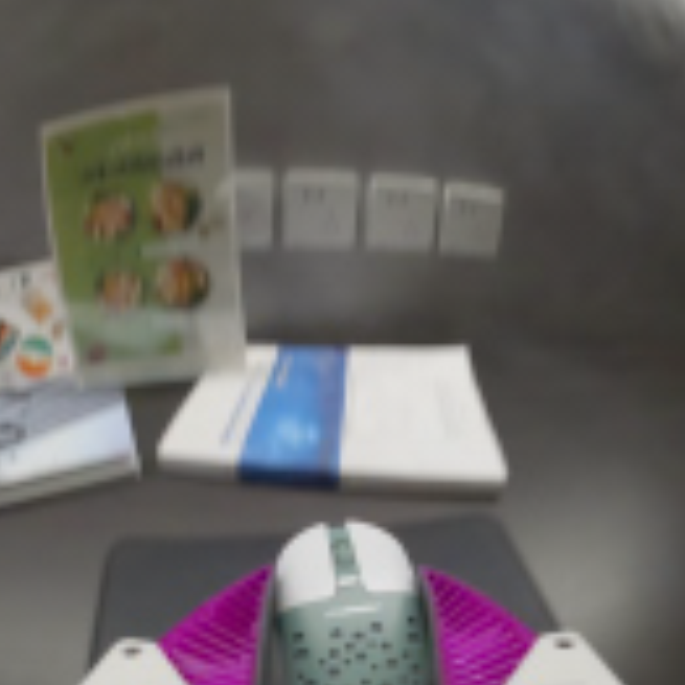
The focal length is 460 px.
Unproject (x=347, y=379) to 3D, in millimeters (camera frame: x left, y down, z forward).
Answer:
(-6, 39, 496)

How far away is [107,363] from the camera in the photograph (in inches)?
19.19

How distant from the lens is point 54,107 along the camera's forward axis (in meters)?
0.42

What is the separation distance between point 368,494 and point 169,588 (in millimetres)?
178

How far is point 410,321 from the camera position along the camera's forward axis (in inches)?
24.86

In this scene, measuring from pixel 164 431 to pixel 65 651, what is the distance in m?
0.25

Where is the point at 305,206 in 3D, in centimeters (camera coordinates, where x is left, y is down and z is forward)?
(4.4, -16.7, 54.1)

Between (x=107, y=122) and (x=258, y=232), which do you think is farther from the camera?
(x=258, y=232)

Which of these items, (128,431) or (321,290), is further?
(321,290)

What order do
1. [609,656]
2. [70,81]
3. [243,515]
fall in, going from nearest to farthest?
[609,656] → [243,515] → [70,81]

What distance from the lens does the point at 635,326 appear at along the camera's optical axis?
71.1 cm

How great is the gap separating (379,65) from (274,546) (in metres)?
0.54

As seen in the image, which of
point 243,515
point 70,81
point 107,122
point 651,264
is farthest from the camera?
point 651,264

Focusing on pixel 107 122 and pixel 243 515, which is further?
pixel 107 122

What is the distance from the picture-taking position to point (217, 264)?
47.2 centimetres

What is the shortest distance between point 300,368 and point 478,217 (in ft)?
1.03

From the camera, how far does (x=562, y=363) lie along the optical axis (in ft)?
2.12

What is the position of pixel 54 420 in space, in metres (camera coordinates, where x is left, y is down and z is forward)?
(0.302, 0.074, 0.407)

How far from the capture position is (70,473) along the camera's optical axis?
32.9 centimetres

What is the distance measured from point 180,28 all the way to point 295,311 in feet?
1.32

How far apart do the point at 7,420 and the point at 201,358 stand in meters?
0.24

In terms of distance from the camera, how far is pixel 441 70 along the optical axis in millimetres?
507

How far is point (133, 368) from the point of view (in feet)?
1.63
